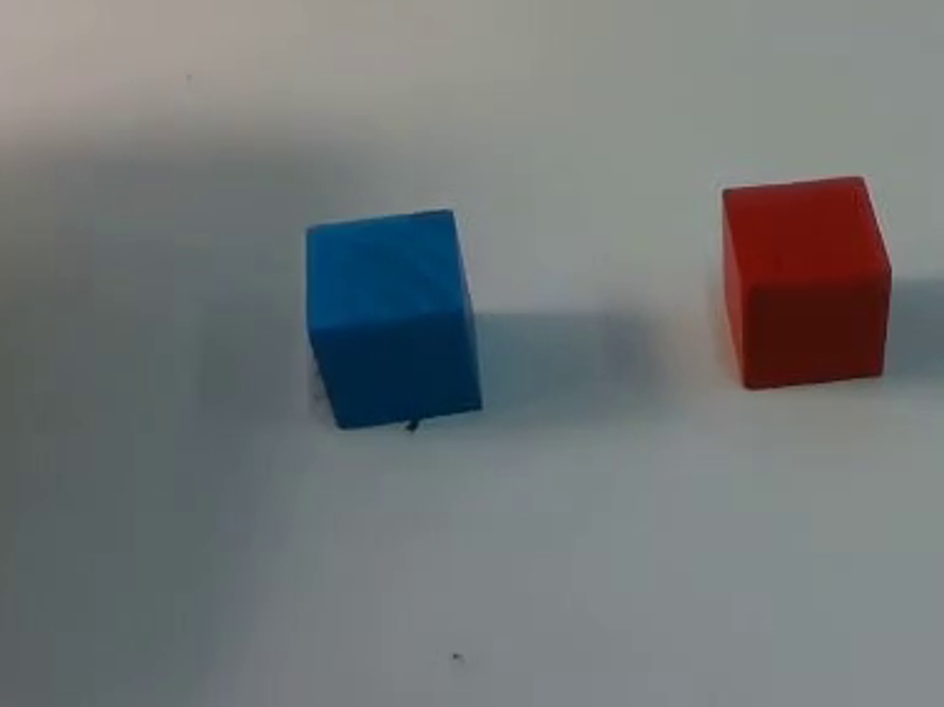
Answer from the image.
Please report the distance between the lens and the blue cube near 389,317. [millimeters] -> ~477 mm
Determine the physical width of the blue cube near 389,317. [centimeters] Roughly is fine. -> ~5 cm
